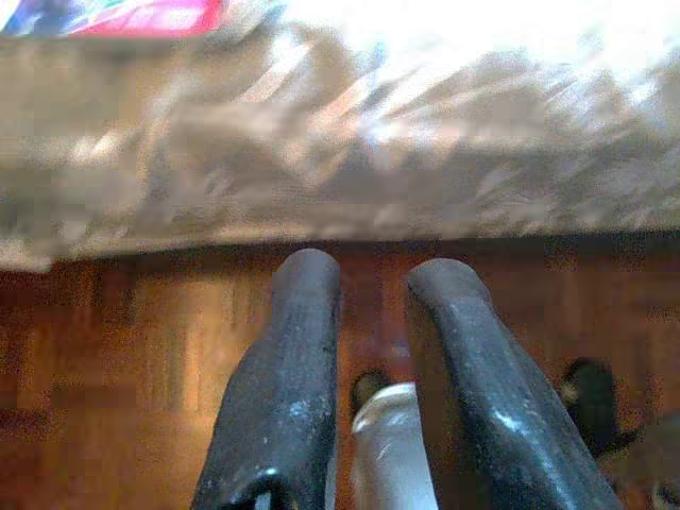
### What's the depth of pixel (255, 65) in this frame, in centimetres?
25.2

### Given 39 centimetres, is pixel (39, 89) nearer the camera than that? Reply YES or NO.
YES

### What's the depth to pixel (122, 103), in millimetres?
256

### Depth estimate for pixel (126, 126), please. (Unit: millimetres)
263

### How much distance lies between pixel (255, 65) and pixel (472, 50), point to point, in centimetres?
13.0

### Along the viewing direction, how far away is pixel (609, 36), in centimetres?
25.7

